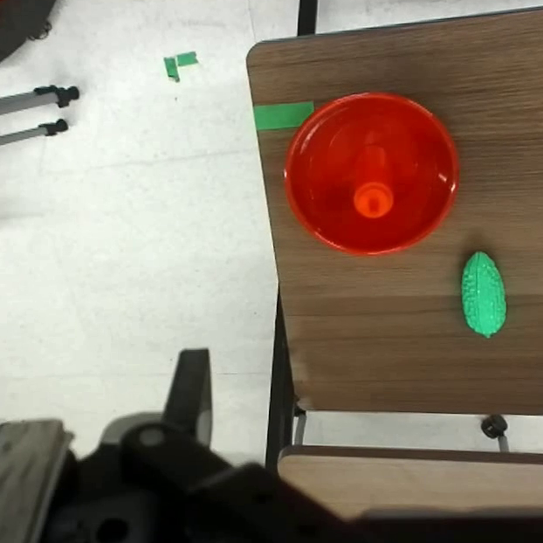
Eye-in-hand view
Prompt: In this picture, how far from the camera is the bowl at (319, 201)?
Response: Estimated at 0.646 metres.

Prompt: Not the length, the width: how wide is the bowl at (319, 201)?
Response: 0.159 metres, roughly.

